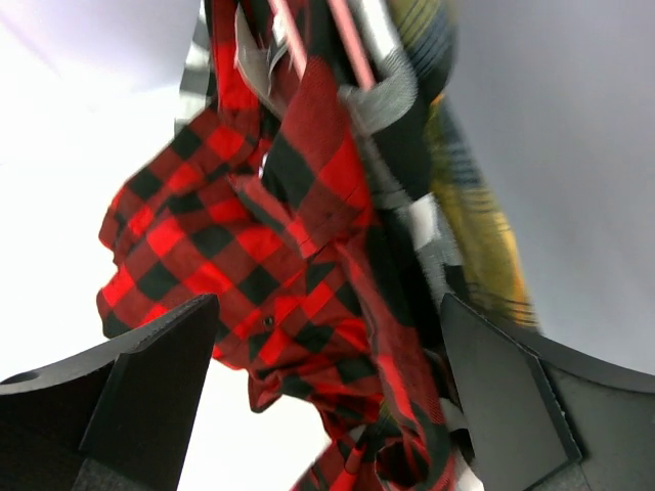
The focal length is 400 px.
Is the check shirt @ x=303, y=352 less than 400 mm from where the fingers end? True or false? True.
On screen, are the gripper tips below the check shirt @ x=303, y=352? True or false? False.
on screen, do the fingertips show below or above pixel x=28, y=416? Above.
